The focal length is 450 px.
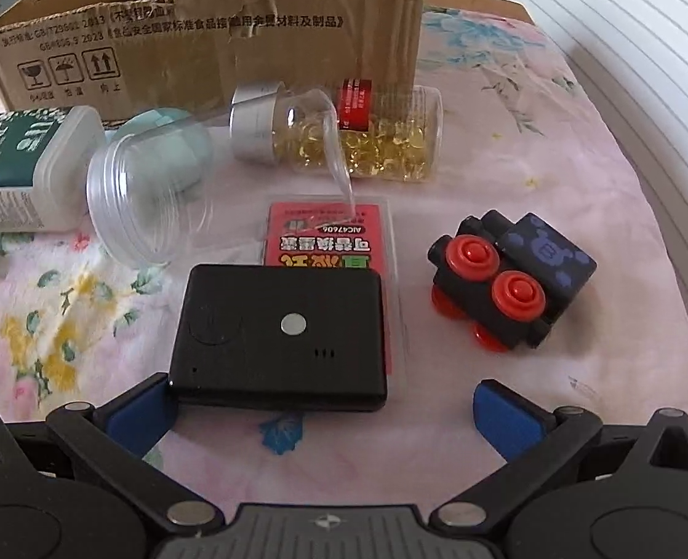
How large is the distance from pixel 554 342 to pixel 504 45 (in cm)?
26.2

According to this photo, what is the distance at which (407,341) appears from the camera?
0.165 metres

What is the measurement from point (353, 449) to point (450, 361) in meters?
0.047

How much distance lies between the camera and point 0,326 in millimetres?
158

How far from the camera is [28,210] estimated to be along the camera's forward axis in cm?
16.6

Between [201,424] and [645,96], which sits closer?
[201,424]

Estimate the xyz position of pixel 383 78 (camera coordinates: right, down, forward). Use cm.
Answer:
(1.9, -9.7, 20.6)

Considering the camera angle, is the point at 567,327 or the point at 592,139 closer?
the point at 567,327

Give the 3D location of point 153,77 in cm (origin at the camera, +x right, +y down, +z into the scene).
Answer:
(-9.8, -10.5, 20.8)

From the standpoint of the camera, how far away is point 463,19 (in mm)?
344

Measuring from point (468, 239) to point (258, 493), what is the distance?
0.362ft

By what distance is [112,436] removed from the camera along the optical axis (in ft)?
0.294

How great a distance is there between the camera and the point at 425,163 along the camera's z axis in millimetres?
205

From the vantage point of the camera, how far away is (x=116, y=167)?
0.142 meters

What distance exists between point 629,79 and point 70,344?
0.508 metres

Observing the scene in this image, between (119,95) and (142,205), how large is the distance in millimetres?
112

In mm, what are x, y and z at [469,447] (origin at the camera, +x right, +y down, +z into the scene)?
(42, 56, 142)

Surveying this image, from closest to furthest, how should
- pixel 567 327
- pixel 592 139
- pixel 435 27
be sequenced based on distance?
pixel 567 327
pixel 592 139
pixel 435 27

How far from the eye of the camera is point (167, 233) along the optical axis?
0.558ft

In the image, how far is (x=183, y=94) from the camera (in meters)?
0.217

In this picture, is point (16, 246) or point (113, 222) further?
point (16, 246)

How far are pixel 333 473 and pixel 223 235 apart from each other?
0.354 feet

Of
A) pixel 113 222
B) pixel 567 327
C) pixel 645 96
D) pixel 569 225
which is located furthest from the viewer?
pixel 645 96
